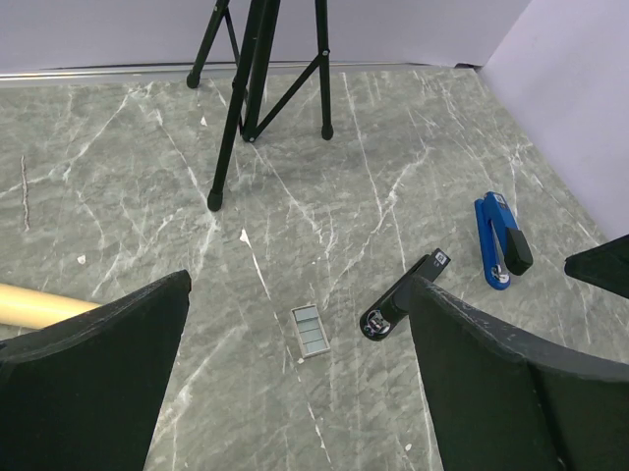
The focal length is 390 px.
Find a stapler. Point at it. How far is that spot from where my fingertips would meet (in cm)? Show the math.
Where the fingertips would meet: pixel (297, 283), depth ≈ 14.9 cm
Stapler: pixel (494, 218), depth ≈ 55.7 cm
Forward = object depth - fingertip depth = 55.7 - 14.9 = 40.8 cm
Right of the fingertips ≈ 27.0 cm
Down from the fingertips ≈ -4.6 cm
Distance = √(forward² + right² + down²) = √(40.8² + 27.0² + (-4.6)²) = 49.1 cm
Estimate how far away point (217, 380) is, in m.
0.383
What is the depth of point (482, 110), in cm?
75.1
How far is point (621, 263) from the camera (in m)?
0.249
